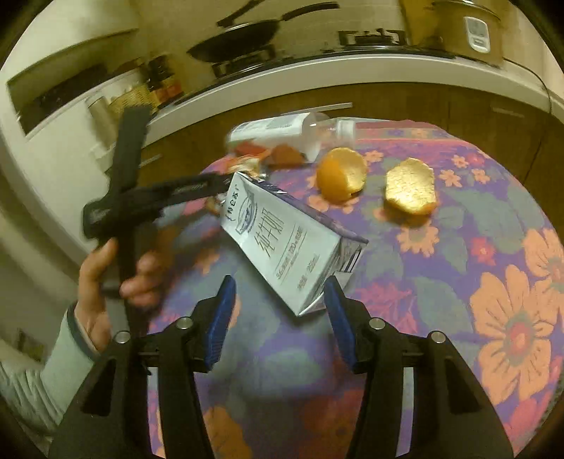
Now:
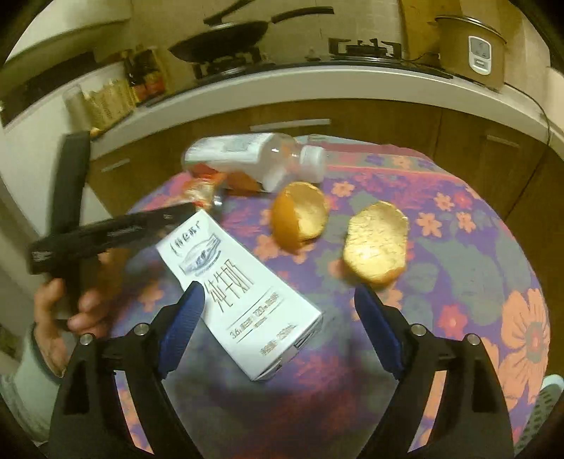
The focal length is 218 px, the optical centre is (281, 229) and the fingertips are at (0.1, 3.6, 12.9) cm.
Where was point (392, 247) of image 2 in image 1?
[423, 194]
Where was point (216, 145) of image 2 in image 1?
[260, 125]
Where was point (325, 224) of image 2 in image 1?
[365, 181]
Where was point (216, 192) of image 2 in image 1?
[261, 167]
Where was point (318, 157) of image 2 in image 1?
[352, 128]
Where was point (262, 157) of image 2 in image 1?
[304, 130]
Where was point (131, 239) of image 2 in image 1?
[198, 195]
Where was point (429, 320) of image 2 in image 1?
[463, 250]
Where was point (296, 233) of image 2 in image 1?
[345, 185]
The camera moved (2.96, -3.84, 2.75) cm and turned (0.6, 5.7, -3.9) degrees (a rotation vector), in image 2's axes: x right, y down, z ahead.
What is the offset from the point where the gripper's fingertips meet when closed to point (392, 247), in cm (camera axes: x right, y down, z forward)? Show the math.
In image 1: (423, 194)
Lens distortion: too large to triangulate
Estimated depth ≈ 15.7 cm
Right of the camera ≈ 8.8 cm
Down from the camera ≈ 1.4 cm
Offset = (right, down, depth) - fingertips = (8.8, 1.4, 15.7) - (0.1, 3.6, 12.9) = (8.7, -2.2, 2.8) cm
Would the fingertips close on that exact spot? no
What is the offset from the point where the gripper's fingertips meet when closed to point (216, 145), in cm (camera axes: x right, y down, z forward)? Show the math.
In image 1: (260, 125)
Lens distortion: too large to triangulate
Estimated depth ≈ 23.8 cm
Right of the camera ≈ -7.7 cm
Down from the camera ≈ -10.0 cm
Offset = (right, down, depth) - fingertips = (-7.7, -10.0, 23.8) - (0.1, 3.6, 12.9) = (-7.8, -13.6, 10.9) cm
Would the fingertips close on that exact spot? no
